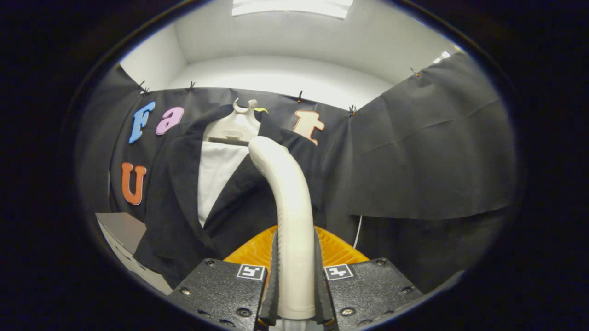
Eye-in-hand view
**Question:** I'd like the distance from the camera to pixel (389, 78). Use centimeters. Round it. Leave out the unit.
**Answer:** 210

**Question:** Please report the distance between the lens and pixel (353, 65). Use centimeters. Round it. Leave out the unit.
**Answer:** 211

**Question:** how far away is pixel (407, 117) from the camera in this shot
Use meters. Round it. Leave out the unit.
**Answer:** 0.46

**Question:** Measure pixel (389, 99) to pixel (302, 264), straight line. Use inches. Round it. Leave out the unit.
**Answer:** 31

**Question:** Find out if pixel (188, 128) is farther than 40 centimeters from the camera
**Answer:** No

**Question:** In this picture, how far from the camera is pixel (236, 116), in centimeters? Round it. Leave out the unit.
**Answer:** 32

